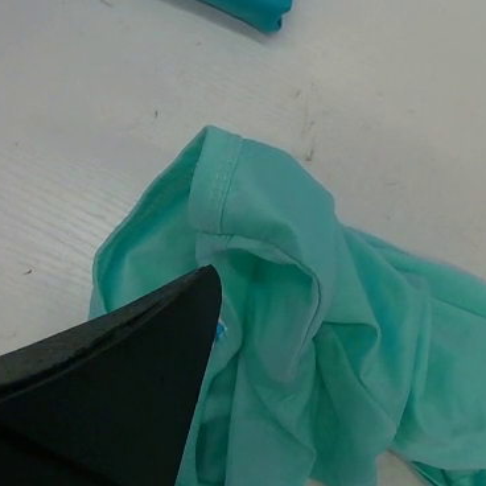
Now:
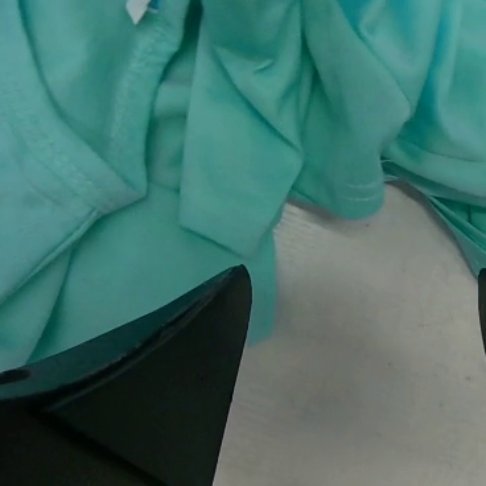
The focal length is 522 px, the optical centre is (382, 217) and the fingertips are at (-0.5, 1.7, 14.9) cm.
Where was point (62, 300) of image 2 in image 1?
out of view
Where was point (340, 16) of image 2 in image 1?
[345, 360]
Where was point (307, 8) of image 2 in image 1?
[320, 346]
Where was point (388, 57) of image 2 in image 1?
[381, 394]
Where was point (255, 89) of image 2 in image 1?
[282, 414]
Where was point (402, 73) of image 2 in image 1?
[390, 405]
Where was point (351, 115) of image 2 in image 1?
[355, 435]
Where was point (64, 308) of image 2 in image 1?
out of view
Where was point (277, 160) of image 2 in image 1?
[297, 462]
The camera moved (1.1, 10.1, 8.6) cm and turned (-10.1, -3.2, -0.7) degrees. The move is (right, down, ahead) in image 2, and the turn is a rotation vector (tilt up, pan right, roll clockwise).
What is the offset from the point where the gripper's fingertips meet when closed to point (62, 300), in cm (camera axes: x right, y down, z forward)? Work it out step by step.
Match in image 1: out of view, so can't triangulate
Depth ≈ 19.2 cm
Right of the camera ≈ -12.0 cm
Down from the camera ≈ 3.1 cm
Offset = (right, down, depth) − fingertips = (-12.0, 3.1, 19.2) − (-0.5, 1.7, 14.9) = (-11.5, 1.4, 4.3) cm
Between the fingers? no
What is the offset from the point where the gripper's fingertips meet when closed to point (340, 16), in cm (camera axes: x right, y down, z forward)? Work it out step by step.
Match in image 1: (345, 360)
Lens distortion: small
With the camera's turn undone = (345, 360) rotated by (10.1, 3.2, 0.7) degrees = (374, 264)
Parallax in y = 264 − 16 = 248 px
Pixels from centre = 264 − 217 = 47 px
Depth = (focal length × move down − pixels from centre × move ahead) / parallax = (522 × 10.1 − 47 × 8.6) / 248 = (5272.2 − 404.2) / 248 = 4868 / 248 = 19.6 cm
Right of the camera = (x − centre x) × depth / focal length = (340 − 382) × 19.6 / 522 = -1.6 cm
Down from the camera = (y − centre y) × depth / focal length = (16 − 217) × 19.6 / 522 = -7.5 cm
Offset = (right, down, depth) − fingertips = (-1.6, -7.5, 19.6) − (-0.5, 1.7, 14.9) = (-1.1, -9.2, 4.7) cm
Between the fingers? no
